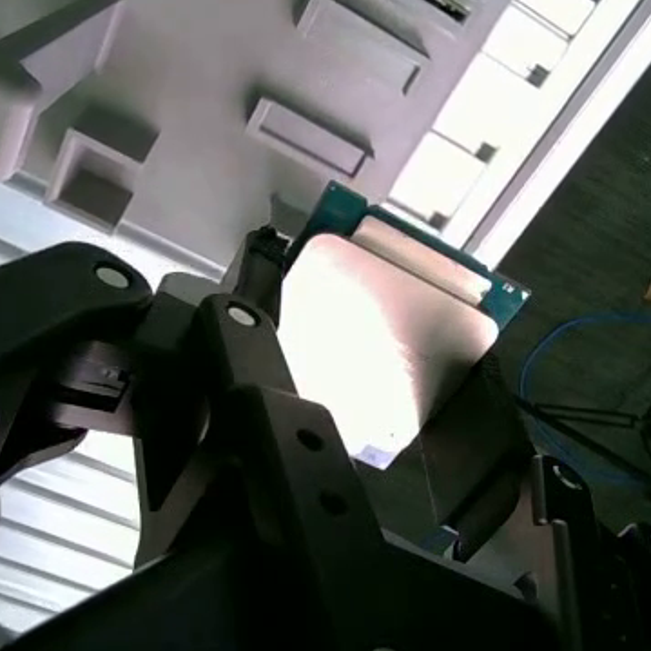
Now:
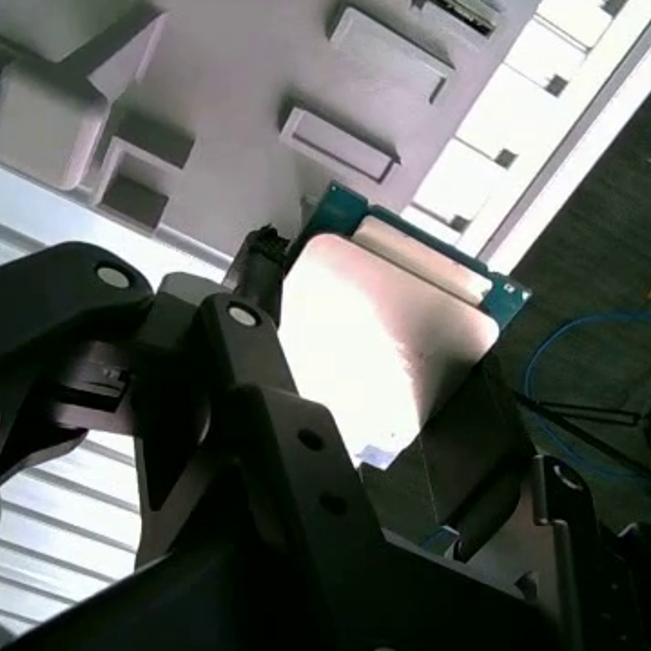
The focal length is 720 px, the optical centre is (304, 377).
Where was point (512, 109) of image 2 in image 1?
[493, 101]
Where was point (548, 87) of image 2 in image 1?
[529, 78]
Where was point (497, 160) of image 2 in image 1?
[477, 154]
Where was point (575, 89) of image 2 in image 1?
[557, 80]
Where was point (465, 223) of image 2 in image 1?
[444, 220]
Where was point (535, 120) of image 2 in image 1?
[519, 112]
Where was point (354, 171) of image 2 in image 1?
[325, 165]
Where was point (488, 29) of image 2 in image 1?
[462, 15]
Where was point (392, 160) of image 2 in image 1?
[365, 154]
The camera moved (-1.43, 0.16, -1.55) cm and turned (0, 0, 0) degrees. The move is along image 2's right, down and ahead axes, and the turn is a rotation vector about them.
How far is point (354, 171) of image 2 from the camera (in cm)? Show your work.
In image 1: (325, 165)
Lens distortion: small
With the camera's turn undone = (325, 165) rotated by (0, 0, 0) degrees = (325, 165)
Disparity in x = 325 - 354 = -29 px
Pixels from centre = 325 - 304 = 21 px
Depth = (focal length × move right - pixels from centre × move ahead) / disparity = (720 × (-1.43) - 21 × (-1.55)) / (-29) = (-1029.6 - (-32.55)) / (-29) = -997.05 / (-29) = 34.4 cm
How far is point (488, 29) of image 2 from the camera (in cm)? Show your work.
In image 1: (462, 15)
Lens distortion: small
With the camera's turn undone = (462, 15) rotated by (0, 0, 0) degrees = (462, 15)
Disparity in x = 462 - 488 = -26 px
Pixels from centre = 462 - 304 = 158 px
Depth = (focal length × move right - pixels from centre × move ahead) / disparity = (720 × (-1.43) - 158 × (-1.55)) / (-26) = (-1029.6 - (-244.9)) / (-26) = -784.7 / (-26) = 30.2 cm
